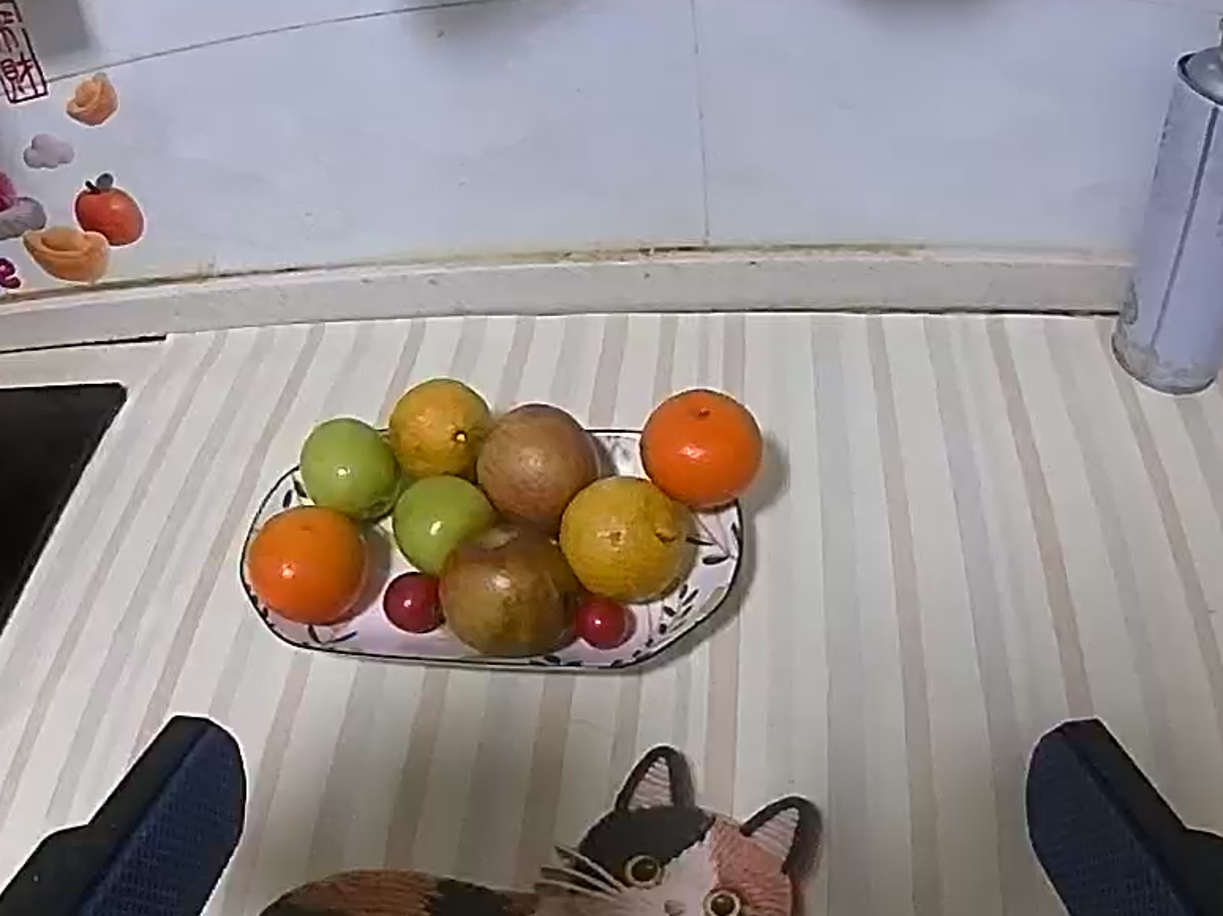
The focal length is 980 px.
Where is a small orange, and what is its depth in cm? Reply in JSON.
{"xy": [703, 442], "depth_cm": 48.5}
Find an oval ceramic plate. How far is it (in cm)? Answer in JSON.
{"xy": [686, 607], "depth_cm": 48.8}
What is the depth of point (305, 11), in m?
0.53
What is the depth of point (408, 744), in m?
0.46
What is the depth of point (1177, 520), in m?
0.51
